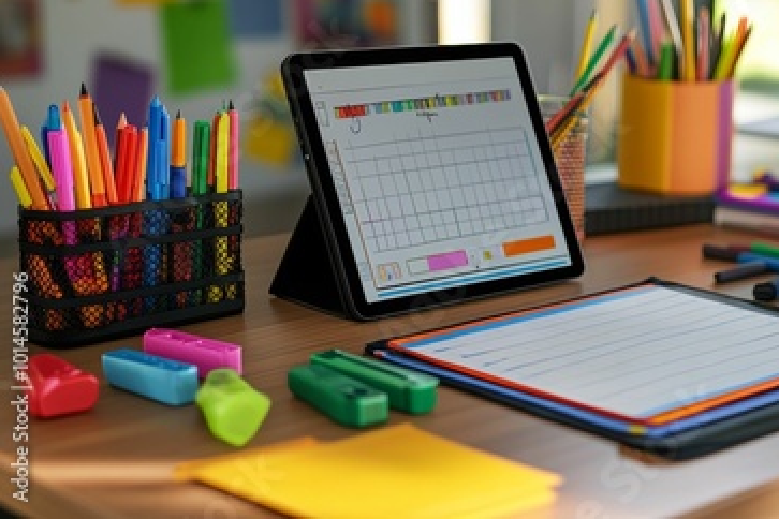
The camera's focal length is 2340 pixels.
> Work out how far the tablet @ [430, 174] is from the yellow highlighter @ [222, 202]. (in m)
0.16
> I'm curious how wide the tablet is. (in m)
0.22
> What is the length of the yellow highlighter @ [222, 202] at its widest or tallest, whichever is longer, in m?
0.13
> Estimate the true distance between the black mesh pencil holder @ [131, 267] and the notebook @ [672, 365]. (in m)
0.36
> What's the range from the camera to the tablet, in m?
1.65
